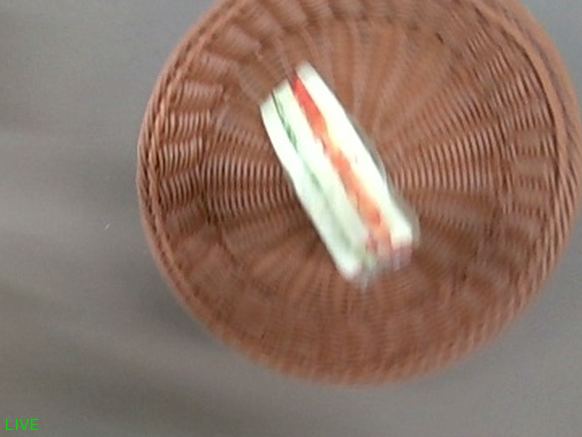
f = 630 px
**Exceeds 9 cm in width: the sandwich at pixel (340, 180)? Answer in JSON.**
{"answer": false}

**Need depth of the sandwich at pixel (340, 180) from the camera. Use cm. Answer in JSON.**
{"answer_cm": 37.3}

